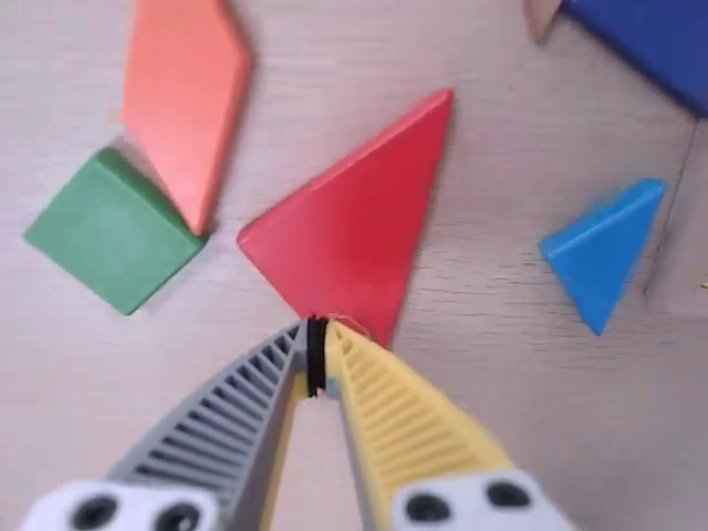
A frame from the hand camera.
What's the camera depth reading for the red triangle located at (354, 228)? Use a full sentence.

The red triangle located at (354, 228) appears at a camera distance of 5.5 in.

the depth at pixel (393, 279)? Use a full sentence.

Looking through the camera, pixel (393, 279) is about 5.8 in away.

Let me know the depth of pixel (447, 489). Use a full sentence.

From the look of it, pixel (447, 489) is 2.8 in from the camera.

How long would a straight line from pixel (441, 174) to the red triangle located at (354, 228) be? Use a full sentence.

As the crow flies, pixel (441, 174) to the red triangle located at (354, 228) is 1.1 in.

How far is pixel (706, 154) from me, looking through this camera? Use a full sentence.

In camera coordinates, pixel (706, 154) has a depth of 4.9 in.

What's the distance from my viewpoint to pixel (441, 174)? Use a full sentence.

Relative to the camera, pixel (441, 174) sits at a depth of 5.3 in.

